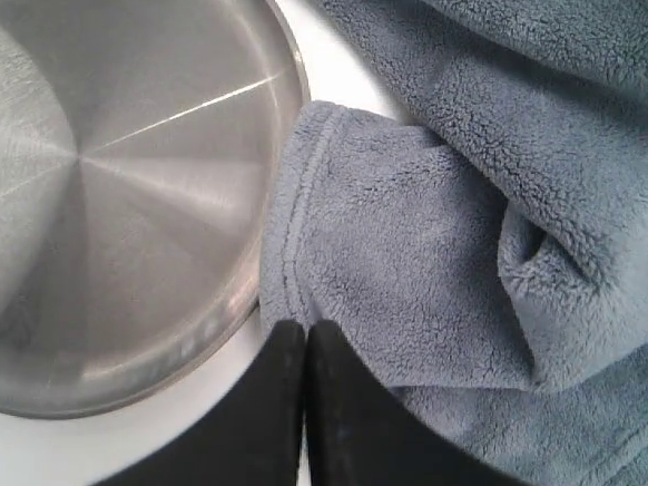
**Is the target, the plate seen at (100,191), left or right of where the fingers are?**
left

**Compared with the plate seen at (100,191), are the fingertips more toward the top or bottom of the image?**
bottom

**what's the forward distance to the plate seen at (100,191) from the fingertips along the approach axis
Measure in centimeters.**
17.7

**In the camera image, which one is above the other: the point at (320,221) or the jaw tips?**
the point at (320,221)

